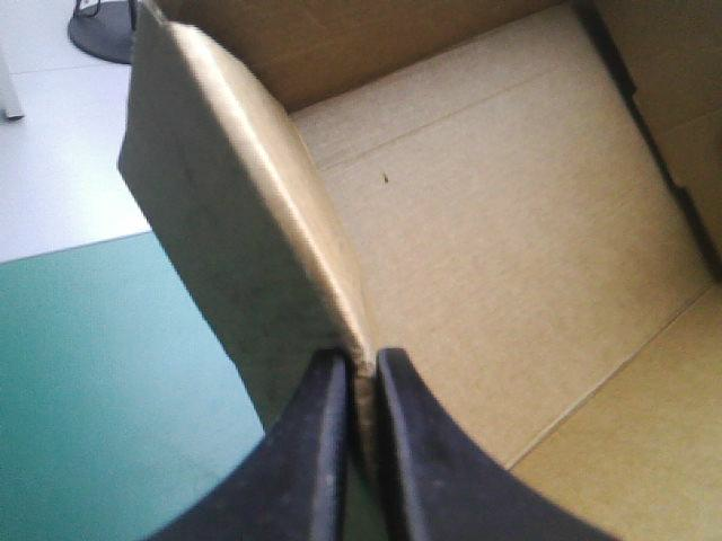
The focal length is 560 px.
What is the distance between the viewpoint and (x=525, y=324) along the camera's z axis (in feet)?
0.77

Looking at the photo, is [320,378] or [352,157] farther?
[352,157]

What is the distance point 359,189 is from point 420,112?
0.04 meters

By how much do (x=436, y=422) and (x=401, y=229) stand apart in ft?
0.47

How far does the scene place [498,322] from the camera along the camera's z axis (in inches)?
9.15

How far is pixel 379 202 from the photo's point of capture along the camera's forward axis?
22.2cm

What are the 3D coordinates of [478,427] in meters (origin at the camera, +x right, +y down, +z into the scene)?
(0.049, 0.074, 0.223)

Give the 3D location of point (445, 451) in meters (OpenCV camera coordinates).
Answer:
(0.012, 0.029, 0.077)

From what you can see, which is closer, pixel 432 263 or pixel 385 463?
pixel 385 463

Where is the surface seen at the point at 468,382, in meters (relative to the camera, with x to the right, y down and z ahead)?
(0.045, 0.056, 0.225)

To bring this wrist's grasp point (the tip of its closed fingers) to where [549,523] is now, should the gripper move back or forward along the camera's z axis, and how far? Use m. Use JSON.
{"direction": "back", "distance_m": 0.061}

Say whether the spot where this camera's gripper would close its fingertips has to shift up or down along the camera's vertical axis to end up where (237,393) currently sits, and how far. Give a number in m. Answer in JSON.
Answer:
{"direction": "down", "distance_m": 0.091}

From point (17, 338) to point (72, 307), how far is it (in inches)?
1.83

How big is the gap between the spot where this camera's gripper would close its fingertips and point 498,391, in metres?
0.12

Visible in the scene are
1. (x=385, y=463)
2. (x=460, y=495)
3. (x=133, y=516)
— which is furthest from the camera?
(x=133, y=516)

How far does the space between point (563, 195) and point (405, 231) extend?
0.243 ft

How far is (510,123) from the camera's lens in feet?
0.78

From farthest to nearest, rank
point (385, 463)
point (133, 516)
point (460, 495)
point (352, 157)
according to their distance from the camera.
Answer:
1. point (133, 516)
2. point (352, 157)
3. point (385, 463)
4. point (460, 495)

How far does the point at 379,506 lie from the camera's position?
0.347 ft

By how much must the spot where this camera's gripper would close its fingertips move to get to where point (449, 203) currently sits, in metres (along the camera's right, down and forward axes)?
(0.037, -0.048, 0.111)

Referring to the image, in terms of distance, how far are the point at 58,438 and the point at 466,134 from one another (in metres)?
0.36

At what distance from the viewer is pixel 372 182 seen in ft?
0.73

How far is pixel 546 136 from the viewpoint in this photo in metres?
0.24

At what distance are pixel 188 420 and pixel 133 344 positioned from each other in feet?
0.28

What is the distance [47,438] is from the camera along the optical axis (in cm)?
40.4

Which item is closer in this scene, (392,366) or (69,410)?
(392,366)

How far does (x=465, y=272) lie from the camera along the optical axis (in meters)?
0.23
